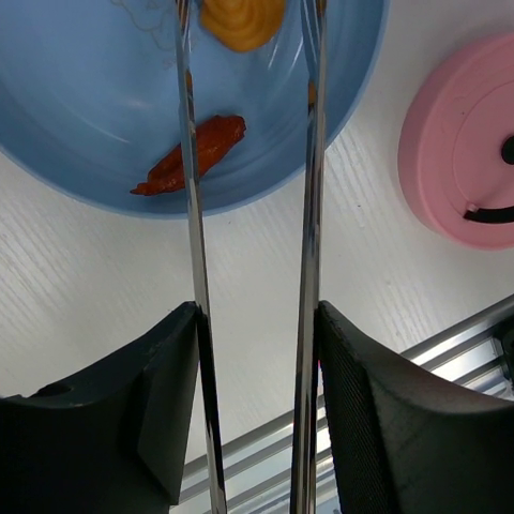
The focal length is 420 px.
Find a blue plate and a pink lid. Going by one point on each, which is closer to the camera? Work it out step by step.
Blue plate: pixel (67, 80), depth ≈ 19.5 cm
Pink lid: pixel (494, 141), depth ≈ 23.3 cm
Depths: 19.5 < 23.3
Closer: blue plate
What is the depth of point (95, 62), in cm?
19.5
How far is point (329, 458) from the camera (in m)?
0.324
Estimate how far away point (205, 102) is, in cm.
21.0
